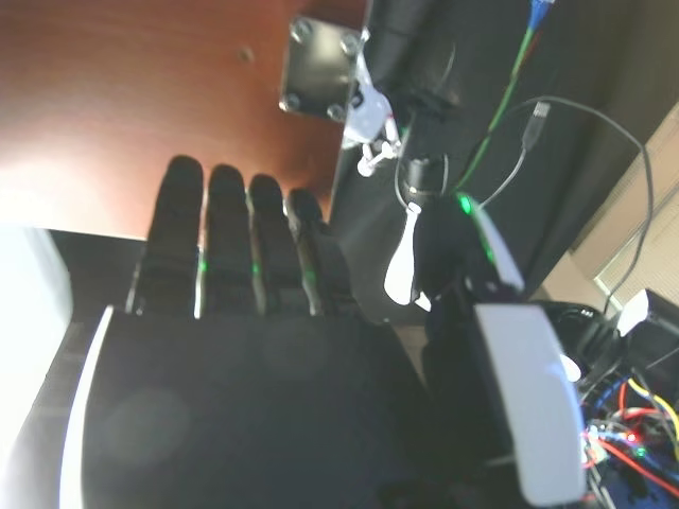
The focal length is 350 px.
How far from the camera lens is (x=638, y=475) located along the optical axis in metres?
0.288

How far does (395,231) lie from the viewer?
969mm

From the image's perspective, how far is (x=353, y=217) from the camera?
0.922 metres
